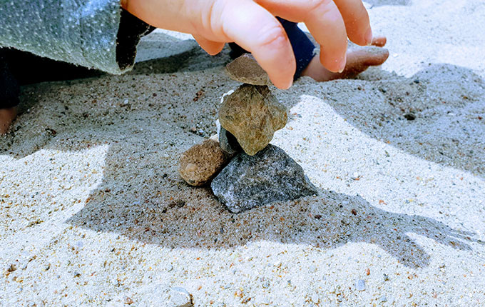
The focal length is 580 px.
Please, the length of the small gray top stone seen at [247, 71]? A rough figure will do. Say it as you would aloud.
Eighteen millimetres

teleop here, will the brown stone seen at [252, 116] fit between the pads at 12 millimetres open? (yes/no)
No

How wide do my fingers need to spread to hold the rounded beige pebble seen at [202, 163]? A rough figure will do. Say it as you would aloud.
Twenty-one millimetres

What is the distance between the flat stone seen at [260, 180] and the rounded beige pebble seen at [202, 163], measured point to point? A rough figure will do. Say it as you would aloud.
Twenty-seven millimetres

